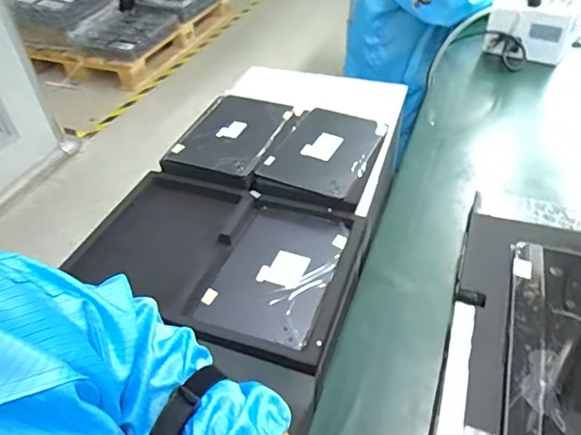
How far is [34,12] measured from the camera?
76.15 inches

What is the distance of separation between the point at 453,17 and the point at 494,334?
2.935 feet

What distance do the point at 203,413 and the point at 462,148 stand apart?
0.59 metres

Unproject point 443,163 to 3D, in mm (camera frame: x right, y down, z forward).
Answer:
(242, -86, 726)

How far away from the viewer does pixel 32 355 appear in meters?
0.22

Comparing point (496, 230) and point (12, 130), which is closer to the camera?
point (496, 230)

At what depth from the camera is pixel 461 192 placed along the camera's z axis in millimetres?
667

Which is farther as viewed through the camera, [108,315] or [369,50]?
[369,50]

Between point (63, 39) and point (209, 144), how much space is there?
1625mm

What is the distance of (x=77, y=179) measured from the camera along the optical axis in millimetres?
1751

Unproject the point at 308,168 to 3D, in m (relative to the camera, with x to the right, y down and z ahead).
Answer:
(0.032, -0.089, 0.821)

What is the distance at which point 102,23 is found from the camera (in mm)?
2213

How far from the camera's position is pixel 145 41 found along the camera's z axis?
7.311 feet

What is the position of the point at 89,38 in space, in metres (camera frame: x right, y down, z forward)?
(-0.935, -0.835, 2.135)

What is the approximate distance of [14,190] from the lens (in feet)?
5.34

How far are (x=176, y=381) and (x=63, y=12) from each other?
2.14 meters

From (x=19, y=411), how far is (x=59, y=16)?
224.7cm

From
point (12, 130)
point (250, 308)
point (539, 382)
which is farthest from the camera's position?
point (12, 130)

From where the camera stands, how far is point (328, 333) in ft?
2.03

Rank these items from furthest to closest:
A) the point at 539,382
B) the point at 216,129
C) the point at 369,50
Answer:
the point at 369,50 → the point at 216,129 → the point at 539,382

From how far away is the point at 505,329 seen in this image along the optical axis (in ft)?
1.54

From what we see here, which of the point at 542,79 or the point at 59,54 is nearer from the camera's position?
the point at 542,79

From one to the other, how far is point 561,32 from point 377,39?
1.649ft
